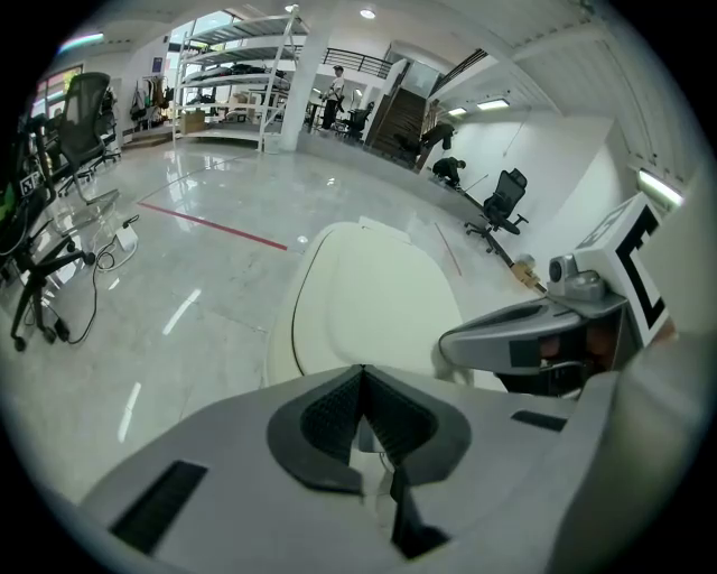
(1) What distance is the spot at pixel (264, 179) from the camera at in m?
Solution: About 1.13 meters
(2) From where this photo was taken, how far away is the spot at pixel (457, 223) in m?
Solution: About 2.24 meters
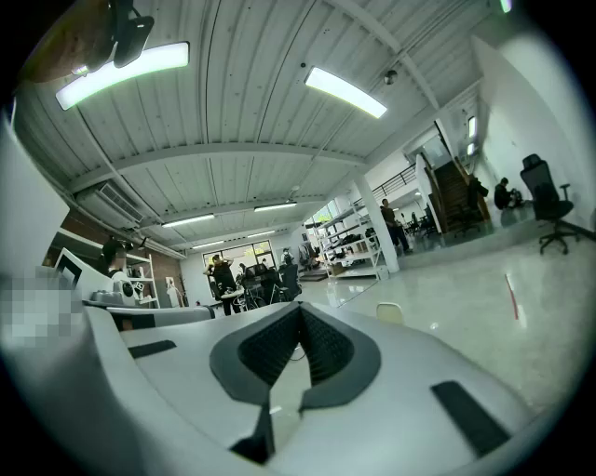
(3) What distance is the spot at pixel (181, 176) from the camera at in m?
Solution: About 1.86 meters
(4) From where this photo was taken, how far away is the spot at pixel (374, 223) in m?
Solution: About 3.25 meters
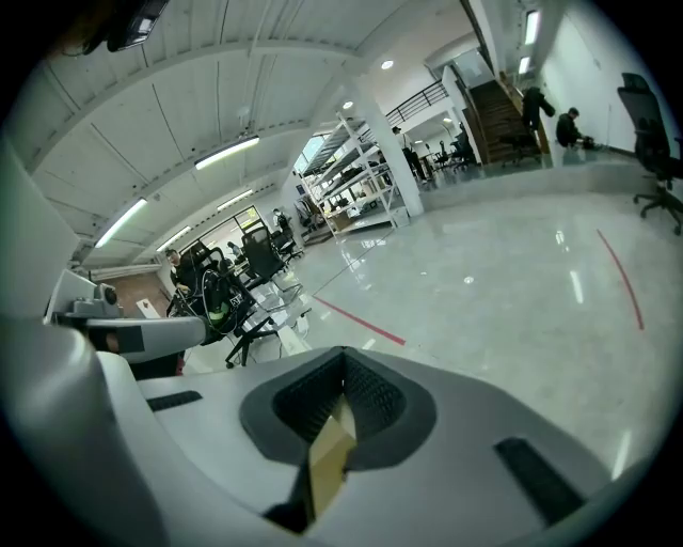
(5) What distance is the spot at pixel (413, 222) from the camera at in m?
Solution: About 2.27 meters
(6) From where this photo was taken, how far away is the spot at pixel (239, 334) in m?
Solution: About 1.22 meters
